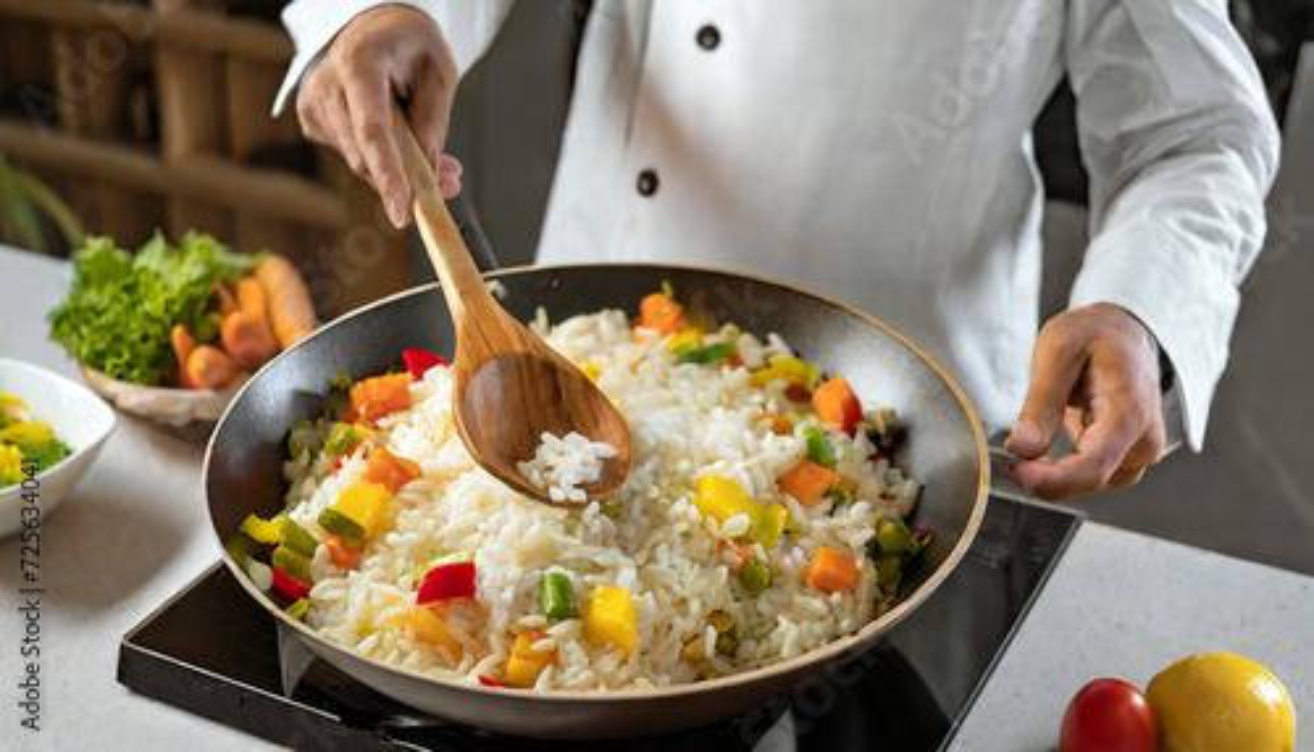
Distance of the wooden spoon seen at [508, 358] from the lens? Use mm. Around 831 millimetres.
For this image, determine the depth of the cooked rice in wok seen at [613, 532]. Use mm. 773 millimetres from the camera.
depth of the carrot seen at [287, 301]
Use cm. About 103.7 centimetres.
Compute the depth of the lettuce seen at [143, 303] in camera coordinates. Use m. Somewhere near 0.965 metres.
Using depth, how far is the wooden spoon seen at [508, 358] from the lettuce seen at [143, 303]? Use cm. roughly 24.3 centimetres
